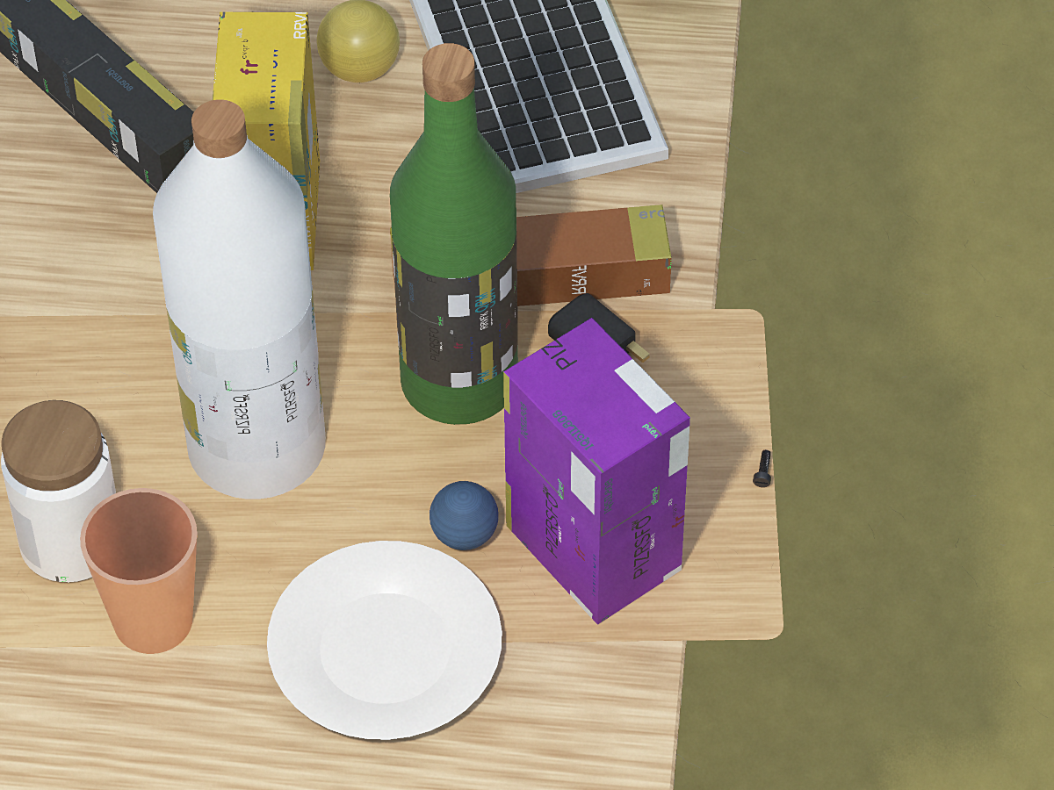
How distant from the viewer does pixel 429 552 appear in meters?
2.08

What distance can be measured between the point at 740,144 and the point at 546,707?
1.42 metres

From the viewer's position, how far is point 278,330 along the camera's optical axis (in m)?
2.00

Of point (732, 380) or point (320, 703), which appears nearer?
point (320, 703)

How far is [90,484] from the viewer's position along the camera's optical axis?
2.02m

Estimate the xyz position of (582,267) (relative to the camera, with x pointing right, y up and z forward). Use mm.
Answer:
(36, 83, 2189)

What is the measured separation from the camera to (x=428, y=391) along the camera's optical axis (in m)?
2.14

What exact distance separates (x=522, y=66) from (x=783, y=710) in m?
0.86

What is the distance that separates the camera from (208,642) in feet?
6.77

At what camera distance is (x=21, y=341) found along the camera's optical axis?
2.20 meters

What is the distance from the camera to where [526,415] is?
1989 millimetres

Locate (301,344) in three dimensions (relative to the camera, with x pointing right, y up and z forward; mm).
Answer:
(-135, 30, 2031)

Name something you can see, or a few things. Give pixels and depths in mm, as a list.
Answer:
- ball (357,40): 2289 mm

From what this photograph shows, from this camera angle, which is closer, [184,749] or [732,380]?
[184,749]

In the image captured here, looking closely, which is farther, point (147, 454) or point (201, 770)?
point (147, 454)

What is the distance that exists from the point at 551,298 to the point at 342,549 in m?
0.24

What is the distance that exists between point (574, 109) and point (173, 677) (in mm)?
504

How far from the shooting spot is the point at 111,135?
2277 mm
